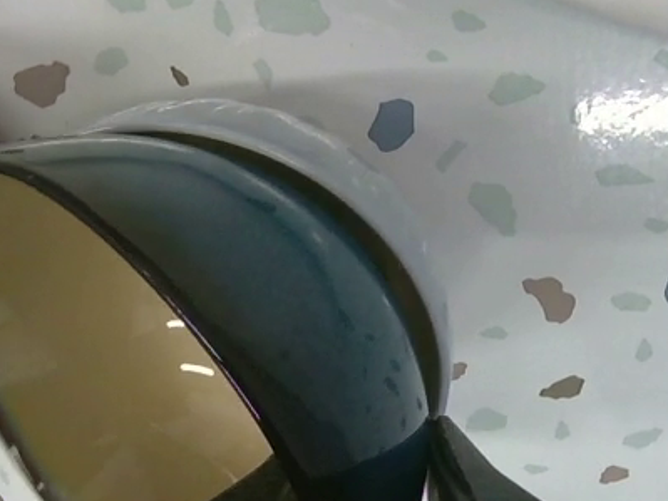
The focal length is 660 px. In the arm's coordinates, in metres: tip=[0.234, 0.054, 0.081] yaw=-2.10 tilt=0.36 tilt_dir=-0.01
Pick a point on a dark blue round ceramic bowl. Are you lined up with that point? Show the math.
Dark blue round ceramic bowl: at (173, 371)
Where the gripper would land: (423, 277)
Error right in the image ≈ -0.064 m
Error up in the image ≈ -0.011 m
Image right, in the arm's axes = (cos(yaw), sin(yaw)) = (cos(-2.10), sin(-2.10)) = (-0.505, -0.863)
Image up, in the arm's axes = (-sin(yaw), cos(yaw)) = (0.863, -0.505)
Move = error right × image right + error up × image up = -0.064 × (-0.505, -0.863) + (-0.011) × (0.863, -0.505) = (0.023, 0.061) m
Target = tip + move = (0.234, 0.054) + (0.023, 0.061) = (0.257, 0.115) m
Distance to move = √(0.023² + 0.061²) = 0.065 m
Lined up (within 0.02 m)? 0.065 ≥ 0.02, so no
